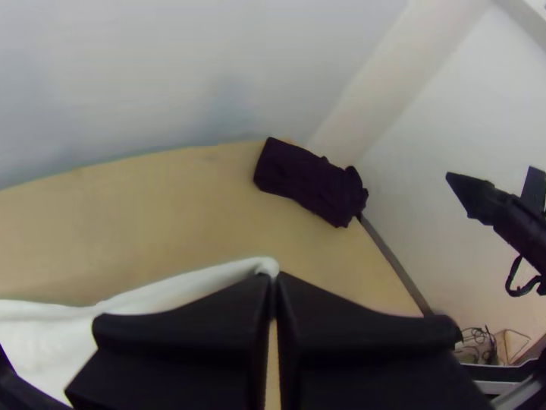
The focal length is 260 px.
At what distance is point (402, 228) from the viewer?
184.5cm

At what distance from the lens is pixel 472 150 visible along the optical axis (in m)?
1.285

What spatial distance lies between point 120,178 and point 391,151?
1.755m

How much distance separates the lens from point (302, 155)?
0.638 m

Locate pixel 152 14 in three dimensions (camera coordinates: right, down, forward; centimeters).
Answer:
(-19.1, -30.3, 29.9)

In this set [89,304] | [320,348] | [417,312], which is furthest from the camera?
[417,312]

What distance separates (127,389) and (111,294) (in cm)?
37.0

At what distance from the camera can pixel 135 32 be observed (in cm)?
30.8

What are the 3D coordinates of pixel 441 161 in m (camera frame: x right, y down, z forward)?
(1.133, -0.298, 1.480)

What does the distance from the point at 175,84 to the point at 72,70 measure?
216mm

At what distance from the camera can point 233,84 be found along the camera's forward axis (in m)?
0.561

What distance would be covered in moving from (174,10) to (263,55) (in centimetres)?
25.8

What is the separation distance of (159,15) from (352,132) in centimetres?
117.3

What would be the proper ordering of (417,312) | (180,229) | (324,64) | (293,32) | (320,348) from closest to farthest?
(320,348)
(180,229)
(293,32)
(417,312)
(324,64)

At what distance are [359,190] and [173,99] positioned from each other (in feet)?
1.582

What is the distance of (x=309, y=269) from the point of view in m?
0.517

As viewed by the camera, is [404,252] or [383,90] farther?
[404,252]

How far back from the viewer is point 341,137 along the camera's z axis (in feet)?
4.205

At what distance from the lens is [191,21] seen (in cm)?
35.8

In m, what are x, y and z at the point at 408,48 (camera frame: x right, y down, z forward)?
(0.589, -0.683, 0.882)

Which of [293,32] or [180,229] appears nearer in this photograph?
[180,229]

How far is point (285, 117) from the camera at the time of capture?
819 millimetres

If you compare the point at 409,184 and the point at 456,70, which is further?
the point at 409,184
